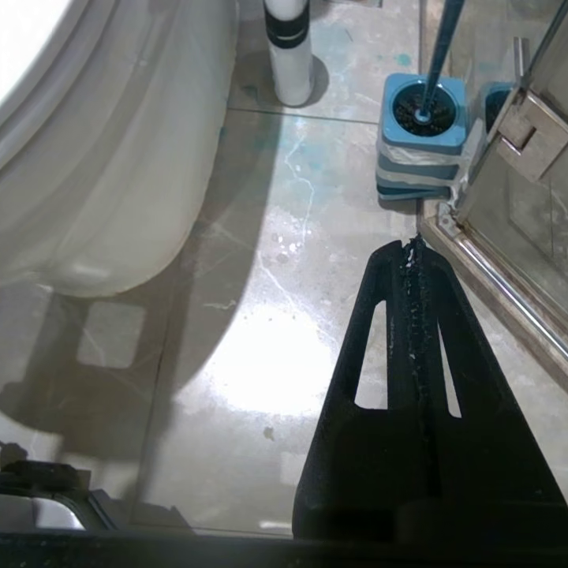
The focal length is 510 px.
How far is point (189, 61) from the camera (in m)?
0.495
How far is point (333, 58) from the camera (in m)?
0.847
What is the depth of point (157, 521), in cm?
61.0
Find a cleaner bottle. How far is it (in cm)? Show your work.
Position in the image: (289, 34)
Edges: (270, 53), (311, 51)
Span in pixels = sqrt((311 - 270)**2 + (53 - 51)**2) = 41 px
True span ~ 5.7 cm
Depth = focal length * true span / span in pixels = 510 * 5.7 / 41 = 70.9 cm
